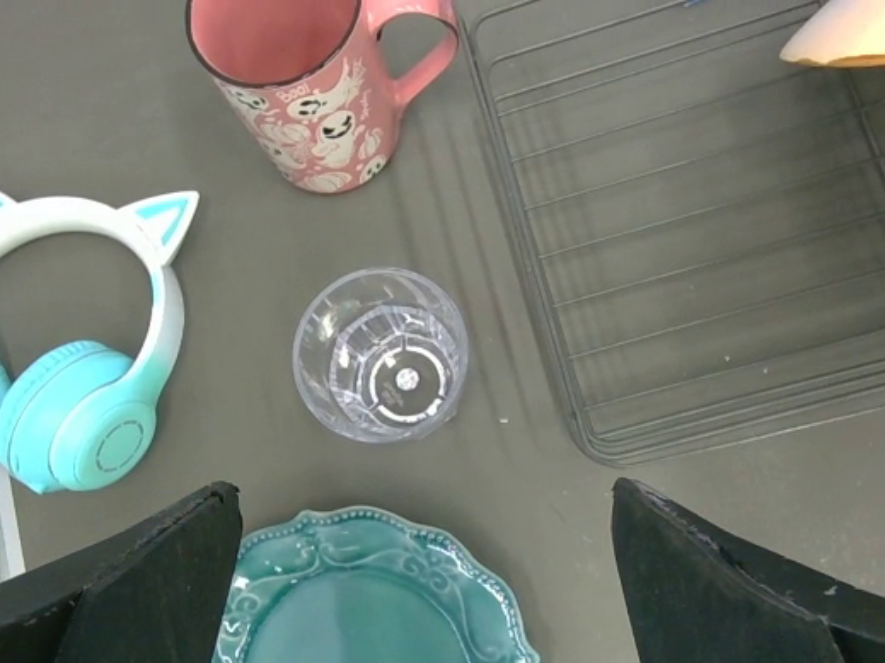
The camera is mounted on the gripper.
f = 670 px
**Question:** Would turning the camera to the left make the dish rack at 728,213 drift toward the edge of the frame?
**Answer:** Yes

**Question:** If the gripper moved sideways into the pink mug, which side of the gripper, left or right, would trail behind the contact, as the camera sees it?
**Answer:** Right

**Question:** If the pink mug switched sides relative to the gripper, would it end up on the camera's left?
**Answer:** No

